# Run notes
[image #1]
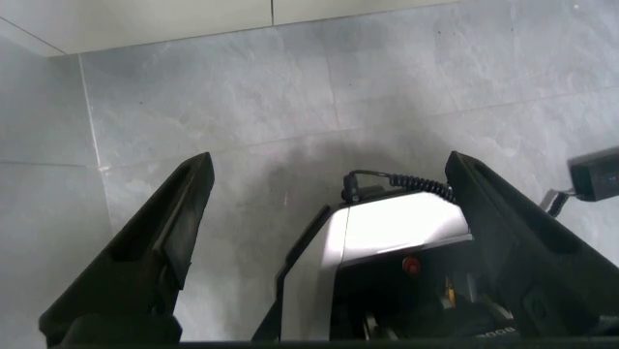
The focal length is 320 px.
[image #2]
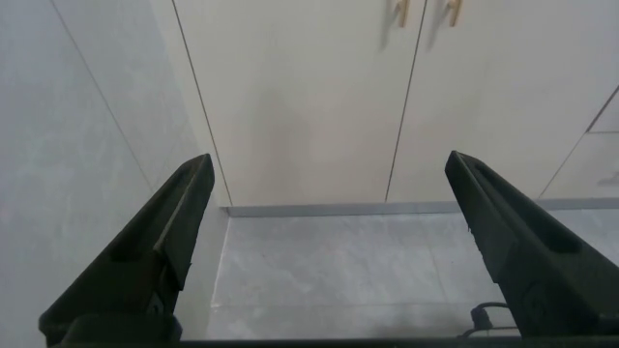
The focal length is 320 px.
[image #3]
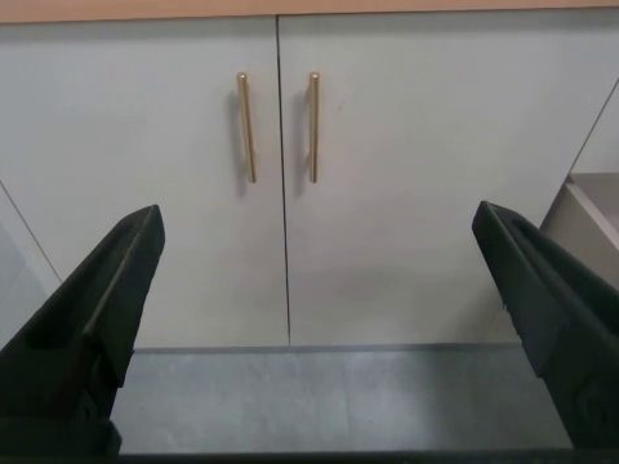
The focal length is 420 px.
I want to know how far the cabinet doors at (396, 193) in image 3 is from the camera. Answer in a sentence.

Along the camera's viewing axis, the cabinet doors at (396, 193) in image 3 is 0.609 m out.

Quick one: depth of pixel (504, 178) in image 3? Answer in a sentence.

Pixel (504, 178) in image 3 lies at roughly 0.602 m from the camera.

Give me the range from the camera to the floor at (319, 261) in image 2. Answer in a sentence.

The distance between the lens and the floor at (319, 261) in image 2 is 0.816 m.

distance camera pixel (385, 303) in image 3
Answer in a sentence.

Relative to the camera, pixel (385, 303) in image 3 sits at a depth of 0.789 m.

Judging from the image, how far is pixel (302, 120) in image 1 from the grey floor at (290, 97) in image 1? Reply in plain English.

Straight-line distance, pixel (302, 120) in image 1 to the grey floor at (290, 97) in image 1: 0.061 m.

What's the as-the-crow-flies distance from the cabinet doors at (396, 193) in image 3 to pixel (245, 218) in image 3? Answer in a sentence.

distance from the cabinet doors at (396, 193) in image 3 to pixel (245, 218) in image 3 is roughly 0.223 m

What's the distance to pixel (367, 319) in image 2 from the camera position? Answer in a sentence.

In camera coordinates, pixel (367, 319) in image 2 has a depth of 0.716 m.

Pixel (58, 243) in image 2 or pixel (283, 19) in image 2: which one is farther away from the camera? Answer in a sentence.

Of pixel (58, 243) in image 2 and pixel (283, 19) in image 2, the one farther from the camera is pixel (283, 19) in image 2.

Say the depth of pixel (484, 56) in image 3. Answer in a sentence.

Pixel (484, 56) in image 3 appears at a camera distance of 0.477 m.

